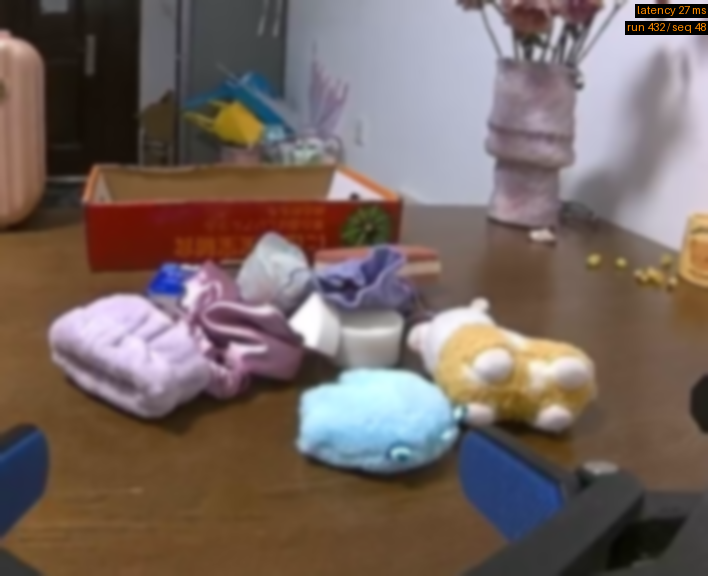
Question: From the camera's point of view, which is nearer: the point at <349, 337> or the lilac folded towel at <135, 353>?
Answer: The lilac folded towel at <135, 353>.

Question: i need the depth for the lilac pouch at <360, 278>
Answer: I'd estimate 445 mm.

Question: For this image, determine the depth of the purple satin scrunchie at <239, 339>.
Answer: Its depth is about 406 mm.

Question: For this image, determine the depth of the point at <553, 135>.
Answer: 868 mm from the camera.

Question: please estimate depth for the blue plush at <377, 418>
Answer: I'd estimate 329 mm.

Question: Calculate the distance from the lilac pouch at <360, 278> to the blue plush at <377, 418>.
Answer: Estimated: 137 mm.

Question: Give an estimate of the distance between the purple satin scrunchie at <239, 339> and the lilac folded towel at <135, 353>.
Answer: Roughly 76 mm in a straight line.

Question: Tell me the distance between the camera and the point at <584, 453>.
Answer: Close to 372 mm.

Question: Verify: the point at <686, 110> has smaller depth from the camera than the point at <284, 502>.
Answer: no

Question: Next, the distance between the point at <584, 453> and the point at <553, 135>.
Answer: Straight line: 603 mm.

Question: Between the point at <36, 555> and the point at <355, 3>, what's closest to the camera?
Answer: Looks like the point at <36, 555>.

